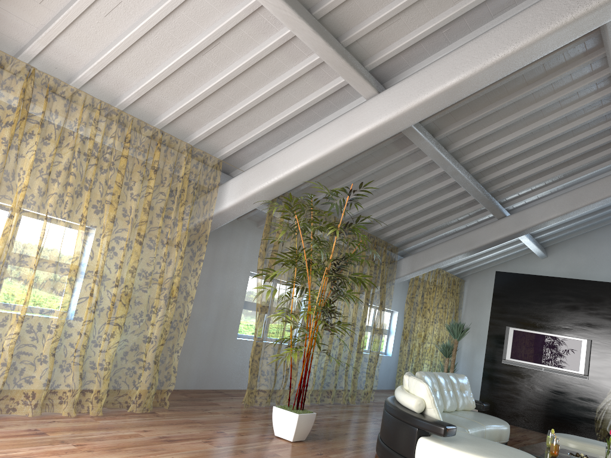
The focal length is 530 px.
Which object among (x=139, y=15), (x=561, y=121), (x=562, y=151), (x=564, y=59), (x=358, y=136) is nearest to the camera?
(x=139, y=15)

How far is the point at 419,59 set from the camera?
495cm

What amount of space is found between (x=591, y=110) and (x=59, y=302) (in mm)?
8790

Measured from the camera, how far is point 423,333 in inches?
779

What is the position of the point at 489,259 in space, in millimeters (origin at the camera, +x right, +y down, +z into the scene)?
(3829, 627, 11008)

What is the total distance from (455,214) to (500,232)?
733 mm

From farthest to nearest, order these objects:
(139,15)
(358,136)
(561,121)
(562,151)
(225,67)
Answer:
(562,151) → (561,121) → (358,136) → (225,67) → (139,15)

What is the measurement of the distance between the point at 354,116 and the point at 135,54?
6.48 feet

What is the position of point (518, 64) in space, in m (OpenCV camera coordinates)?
(1.75, -1.35, 4.36)

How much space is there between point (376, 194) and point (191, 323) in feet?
9.86

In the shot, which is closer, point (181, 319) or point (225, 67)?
point (225, 67)

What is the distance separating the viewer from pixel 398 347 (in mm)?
11189

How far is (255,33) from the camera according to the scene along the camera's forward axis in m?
4.27

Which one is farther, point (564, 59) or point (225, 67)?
point (564, 59)

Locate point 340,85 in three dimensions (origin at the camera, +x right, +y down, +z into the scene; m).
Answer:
(0.33, -1.34, 4.96)

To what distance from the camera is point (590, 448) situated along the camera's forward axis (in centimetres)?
579

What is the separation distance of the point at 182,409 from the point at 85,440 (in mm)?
1671

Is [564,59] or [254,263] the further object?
[254,263]

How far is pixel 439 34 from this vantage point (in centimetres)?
469

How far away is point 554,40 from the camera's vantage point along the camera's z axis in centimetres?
416

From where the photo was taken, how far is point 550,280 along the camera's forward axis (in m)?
9.17

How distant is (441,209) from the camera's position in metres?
8.20

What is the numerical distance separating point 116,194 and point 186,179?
2165 mm
